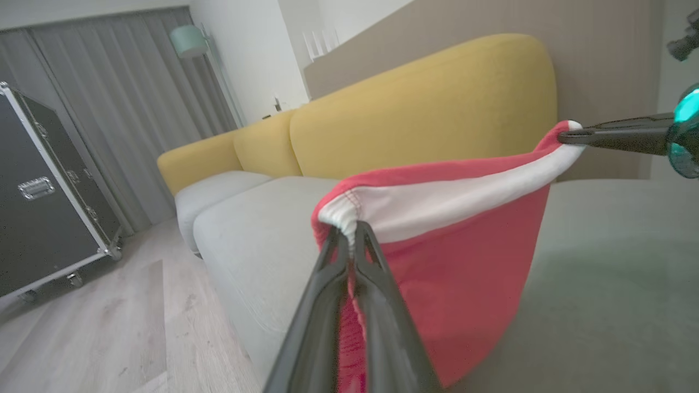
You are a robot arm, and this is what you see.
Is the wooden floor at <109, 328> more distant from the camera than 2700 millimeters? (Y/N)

N

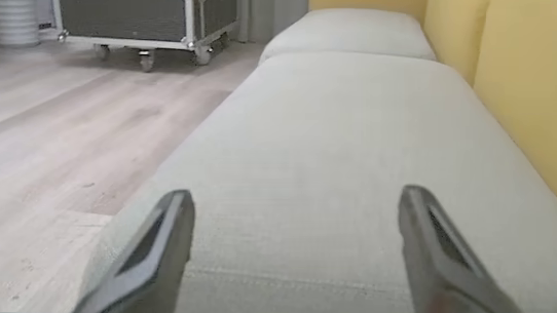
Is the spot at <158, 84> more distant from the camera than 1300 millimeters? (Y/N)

Y

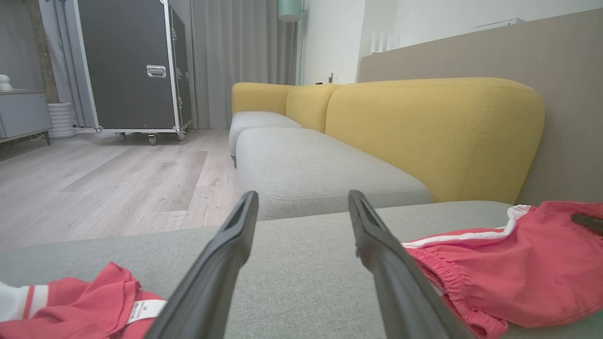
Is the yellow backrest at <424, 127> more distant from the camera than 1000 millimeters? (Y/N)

N

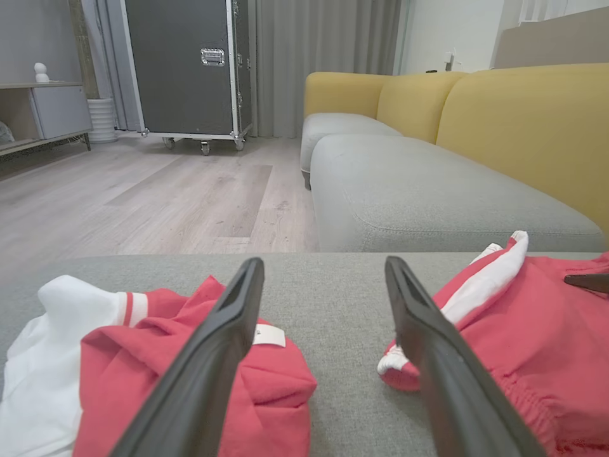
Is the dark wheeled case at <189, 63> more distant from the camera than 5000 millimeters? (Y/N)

N

